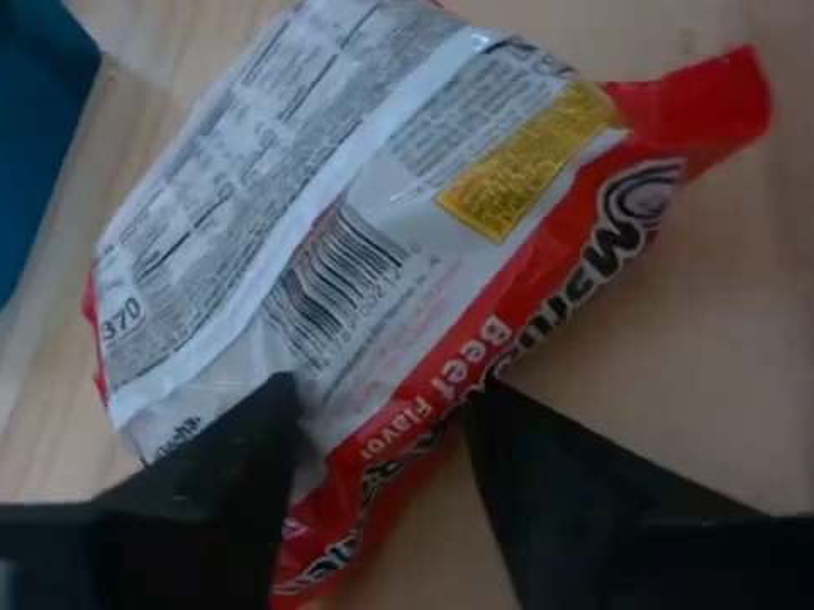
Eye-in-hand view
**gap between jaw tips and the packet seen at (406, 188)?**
4.5 cm.

